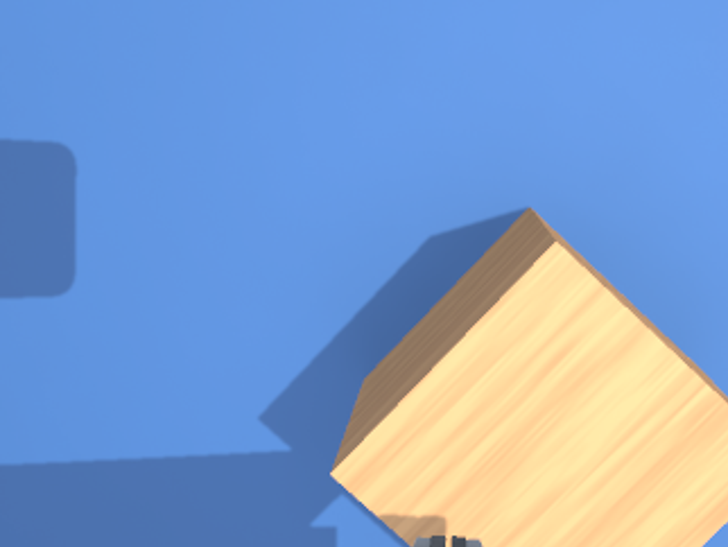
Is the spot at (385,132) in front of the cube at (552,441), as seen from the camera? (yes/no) No.
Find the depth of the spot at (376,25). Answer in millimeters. 199 millimeters.
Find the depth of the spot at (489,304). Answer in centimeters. 15.5 centimeters.
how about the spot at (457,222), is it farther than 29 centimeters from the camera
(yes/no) No.
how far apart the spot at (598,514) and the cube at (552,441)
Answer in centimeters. 1.5 centimeters.
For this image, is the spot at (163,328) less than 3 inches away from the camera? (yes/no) No.
